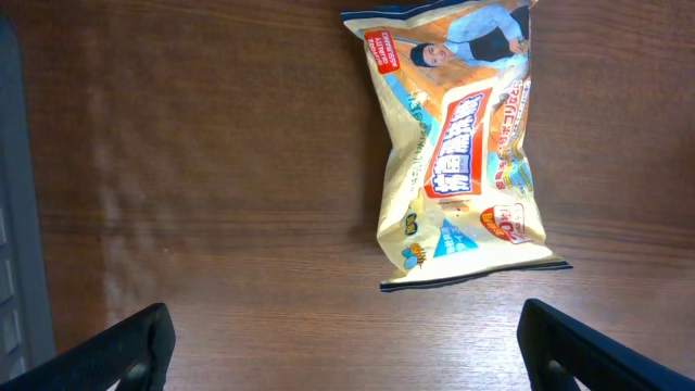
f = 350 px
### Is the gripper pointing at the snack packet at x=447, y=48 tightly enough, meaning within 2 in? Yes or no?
no

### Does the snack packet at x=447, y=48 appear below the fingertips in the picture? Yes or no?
no

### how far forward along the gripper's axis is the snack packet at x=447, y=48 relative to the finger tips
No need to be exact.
17 cm

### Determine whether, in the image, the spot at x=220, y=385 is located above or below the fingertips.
below

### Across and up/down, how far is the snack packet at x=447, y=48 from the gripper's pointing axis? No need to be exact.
6 cm right, 6 cm up

